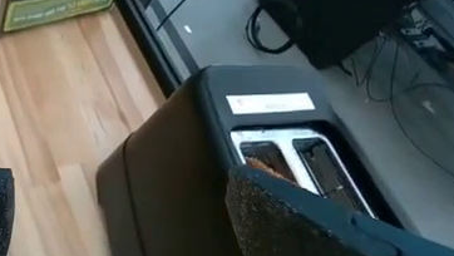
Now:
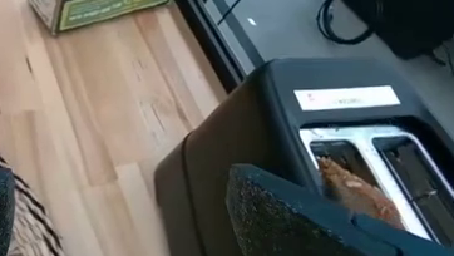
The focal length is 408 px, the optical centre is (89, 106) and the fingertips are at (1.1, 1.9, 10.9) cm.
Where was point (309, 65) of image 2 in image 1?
[239, 72]
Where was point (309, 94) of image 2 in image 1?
[239, 99]
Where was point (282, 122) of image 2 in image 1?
[216, 124]
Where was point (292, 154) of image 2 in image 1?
[225, 155]
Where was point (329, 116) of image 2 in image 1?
[256, 119]
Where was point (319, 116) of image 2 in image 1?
[247, 119]
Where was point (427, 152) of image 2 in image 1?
[336, 152]
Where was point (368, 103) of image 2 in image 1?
[288, 108]
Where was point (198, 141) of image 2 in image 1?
[139, 142]
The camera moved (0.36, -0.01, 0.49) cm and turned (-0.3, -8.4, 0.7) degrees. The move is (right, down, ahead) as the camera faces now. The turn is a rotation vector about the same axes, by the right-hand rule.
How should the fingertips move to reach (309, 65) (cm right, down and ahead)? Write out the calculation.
In image 1: (239, 72)
Lens distortion: small
With the camera's turn undone = (239, 72) rotated by (0.3, 8.4, -0.7) degrees = (311, 65)
Shift in x = 311 - 309 = 2 px, too small to triangulate
Estimated depth ≈ 24.0 cm
Right of the camera ≈ 13.1 cm
Down from the camera ≈ -2.4 cm
From the fingertips = (right, down, depth) - fingertips = (13.1, -2.4, 24.0) - (1.1, 1.9, 10.9) = (12.0, -4.3, 13.1) cm
Between the fingers? no
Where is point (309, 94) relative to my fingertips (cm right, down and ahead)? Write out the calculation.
In image 1: (239, 99)
Lens distortion: small
With the camera's turn undone = (239, 99) rotated by (0.3, 8.4, -0.7) degrees = (311, 94)
Shift in x = 311 - 309 = 2 px, too small to triangulate
Estimated depth ≈ 22.7 cm
Right of the camera ≈ 12.4 cm
Down from the camera ≈ -0.6 cm
From the fingertips = (right, down, depth) - fingertips = (12.4, -0.6, 22.7) - (1.1, 1.9, 10.9) = (11.3, -2.5, 11.8) cm
Between the fingers? no
